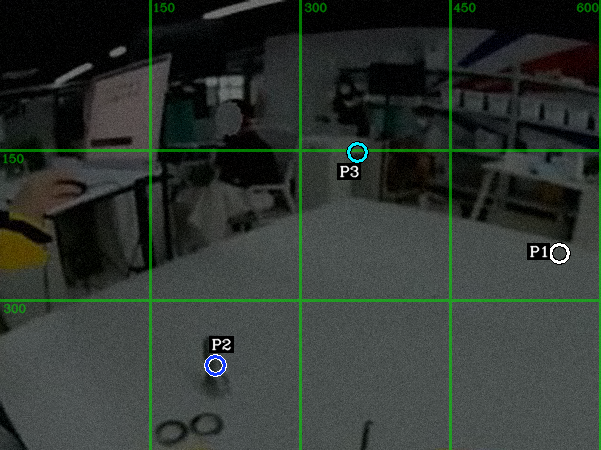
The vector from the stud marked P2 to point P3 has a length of 13 feet.
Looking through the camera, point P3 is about 14 feet away.
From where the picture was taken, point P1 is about 3 feet away.
